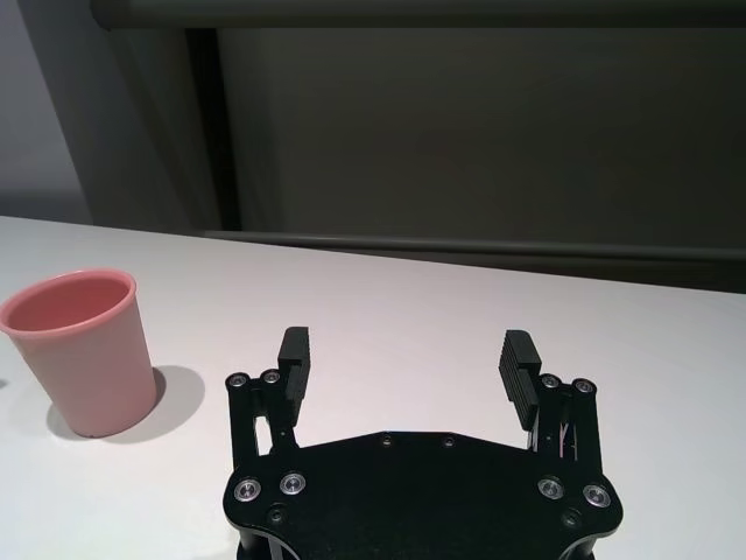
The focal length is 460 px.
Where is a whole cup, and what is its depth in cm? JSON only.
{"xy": [81, 351], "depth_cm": 23.7}
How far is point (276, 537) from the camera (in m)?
0.093
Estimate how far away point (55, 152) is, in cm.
57.6
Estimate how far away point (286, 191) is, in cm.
95.1
